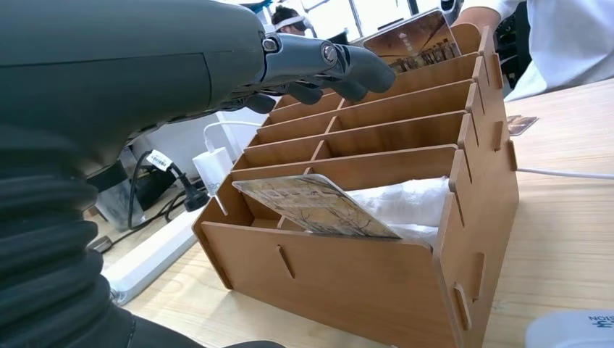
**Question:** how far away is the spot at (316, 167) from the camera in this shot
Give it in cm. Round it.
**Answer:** 22

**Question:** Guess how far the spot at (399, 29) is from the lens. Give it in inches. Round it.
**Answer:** 8

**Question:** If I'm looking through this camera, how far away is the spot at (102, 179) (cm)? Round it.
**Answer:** 60

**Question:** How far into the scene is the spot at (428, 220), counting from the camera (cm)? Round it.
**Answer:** 16

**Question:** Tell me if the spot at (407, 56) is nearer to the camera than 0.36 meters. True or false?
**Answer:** true

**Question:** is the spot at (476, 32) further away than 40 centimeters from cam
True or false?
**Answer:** false

